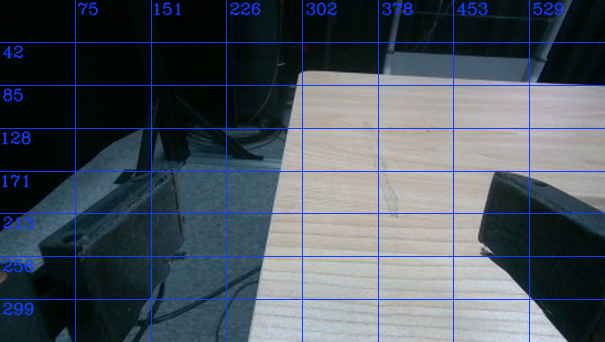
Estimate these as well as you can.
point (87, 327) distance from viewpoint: 60 millimetres
